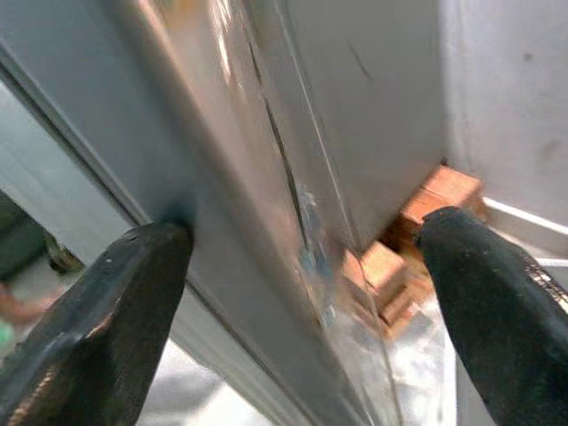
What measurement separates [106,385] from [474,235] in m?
0.079

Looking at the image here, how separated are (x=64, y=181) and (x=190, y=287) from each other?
0.048 metres

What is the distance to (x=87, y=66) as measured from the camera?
0.072 m

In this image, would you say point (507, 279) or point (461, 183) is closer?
point (507, 279)

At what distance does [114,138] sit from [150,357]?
4.9 cm

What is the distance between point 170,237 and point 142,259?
0.041 feet

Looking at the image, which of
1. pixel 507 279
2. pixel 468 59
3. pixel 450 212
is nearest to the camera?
pixel 507 279

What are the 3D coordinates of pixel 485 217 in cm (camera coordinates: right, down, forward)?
(55.1, 2.2, 96.2)

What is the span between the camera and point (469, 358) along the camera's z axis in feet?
0.258

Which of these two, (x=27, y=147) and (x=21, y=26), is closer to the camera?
(x=21, y=26)

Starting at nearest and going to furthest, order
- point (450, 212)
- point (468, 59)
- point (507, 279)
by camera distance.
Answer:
point (507, 279)
point (450, 212)
point (468, 59)

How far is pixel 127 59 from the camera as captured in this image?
7.0cm

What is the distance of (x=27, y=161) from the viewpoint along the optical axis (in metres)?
0.108

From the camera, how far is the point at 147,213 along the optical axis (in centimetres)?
9.5

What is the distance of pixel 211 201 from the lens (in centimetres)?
8.9

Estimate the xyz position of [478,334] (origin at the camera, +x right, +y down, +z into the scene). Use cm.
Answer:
(4.1, 2.6, 7.4)

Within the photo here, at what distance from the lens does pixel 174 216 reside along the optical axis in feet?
0.307

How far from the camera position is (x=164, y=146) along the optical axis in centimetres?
8.0

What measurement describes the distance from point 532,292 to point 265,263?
2.52 inches

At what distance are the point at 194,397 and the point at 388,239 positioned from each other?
0.677 meters

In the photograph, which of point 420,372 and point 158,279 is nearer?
point 158,279

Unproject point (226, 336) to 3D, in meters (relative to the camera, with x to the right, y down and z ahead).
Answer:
(-0.021, 0.048, 0.135)

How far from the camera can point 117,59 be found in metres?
0.070
